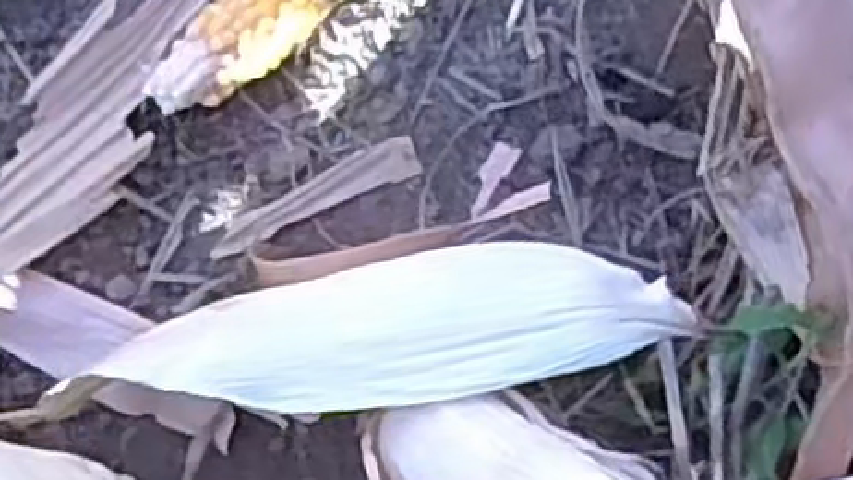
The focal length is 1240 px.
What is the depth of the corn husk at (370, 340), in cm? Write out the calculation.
Edges: (44, 403), (666, 282)
True span ~ 24.0 cm
Span in pixels = sqrt((666 - 44)**2 + (403 - 282)**2) = 634 px
Distance from the camera = focal length * true span / span in pixels = 1240 * 24.0 / 634 = 46.9 cm
